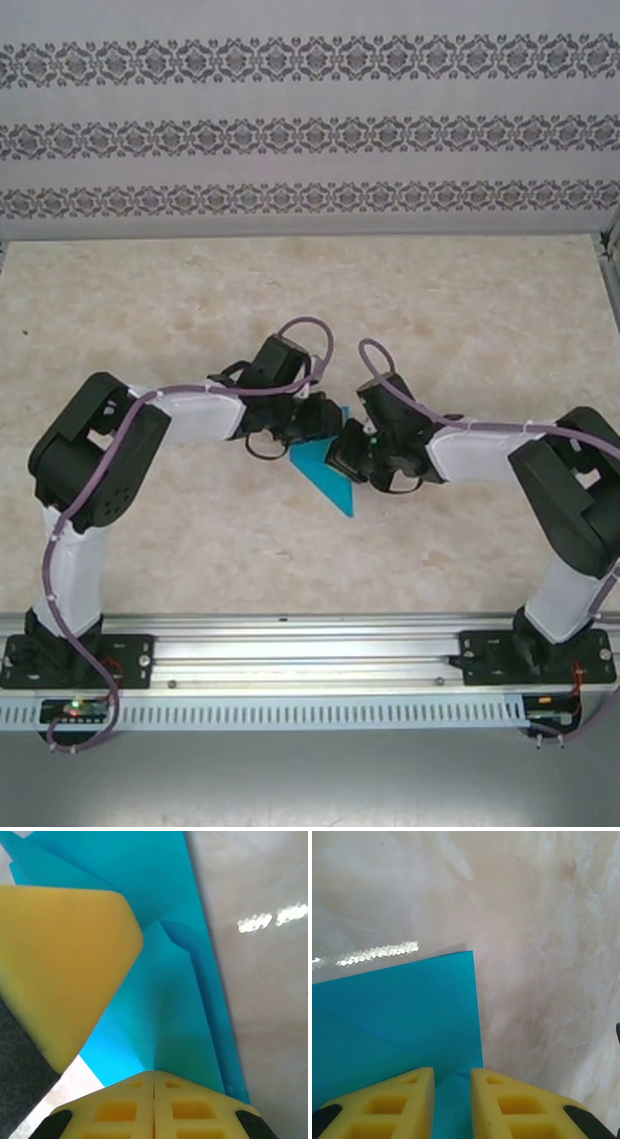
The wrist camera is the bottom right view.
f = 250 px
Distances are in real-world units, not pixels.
the point at <545, 926> to the point at <492, 1046> straight line:
0.068 m.
the point at <446, 879> to the paper at pixel <377, 1017> straight line:
0.053 m.
the point at <432, 1043> to the point at <389, 1006> straight line:
0.023 m.
the point at <450, 1055> to the point at <380, 982> straight line:
0.041 m.
estimated depth of the paper at pixel <377, 1017>:
0.076 m.
lens-to-point at <492, 1046> distance:
0.116 m.
measured depth of the point at <450, 1055>:
0.098 m.
